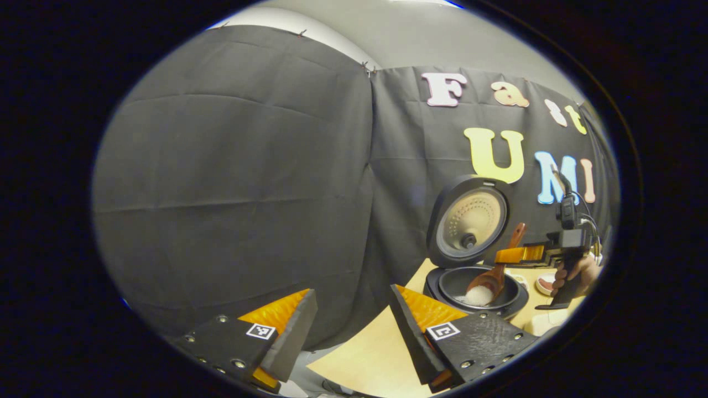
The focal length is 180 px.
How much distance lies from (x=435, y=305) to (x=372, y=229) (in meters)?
0.900

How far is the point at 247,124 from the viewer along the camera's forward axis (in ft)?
1.536

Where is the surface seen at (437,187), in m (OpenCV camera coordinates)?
(0.423, -0.082, 0.831)

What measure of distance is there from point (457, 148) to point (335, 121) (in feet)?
2.124

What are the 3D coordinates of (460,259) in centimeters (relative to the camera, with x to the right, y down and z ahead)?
(28.7, 17.9, 39.5)

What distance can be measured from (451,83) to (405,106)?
0.392m

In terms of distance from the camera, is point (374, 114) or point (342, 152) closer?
point (342, 152)

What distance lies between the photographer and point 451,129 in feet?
2.572

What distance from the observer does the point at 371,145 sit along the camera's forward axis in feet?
3.281

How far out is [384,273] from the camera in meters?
0.993

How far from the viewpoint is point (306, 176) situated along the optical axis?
68.2 cm

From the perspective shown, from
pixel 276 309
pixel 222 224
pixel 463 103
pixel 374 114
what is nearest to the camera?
pixel 276 309

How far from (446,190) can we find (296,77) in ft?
2.666

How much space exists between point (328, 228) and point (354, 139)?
0.536 metres

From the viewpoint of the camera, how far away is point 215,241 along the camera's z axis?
411 mm

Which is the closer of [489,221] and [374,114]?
[489,221]

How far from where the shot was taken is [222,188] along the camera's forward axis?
0.433 meters

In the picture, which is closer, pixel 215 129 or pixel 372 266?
pixel 215 129

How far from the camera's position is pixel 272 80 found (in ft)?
1.638

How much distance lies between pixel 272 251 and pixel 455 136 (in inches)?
41.35

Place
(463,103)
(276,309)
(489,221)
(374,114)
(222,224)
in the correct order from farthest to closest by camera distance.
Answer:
(374,114)
(463,103)
(222,224)
(489,221)
(276,309)

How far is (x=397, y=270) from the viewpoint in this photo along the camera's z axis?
962mm

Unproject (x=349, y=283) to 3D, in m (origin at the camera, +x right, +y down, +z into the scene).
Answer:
(-0.028, 0.505, 0.863)
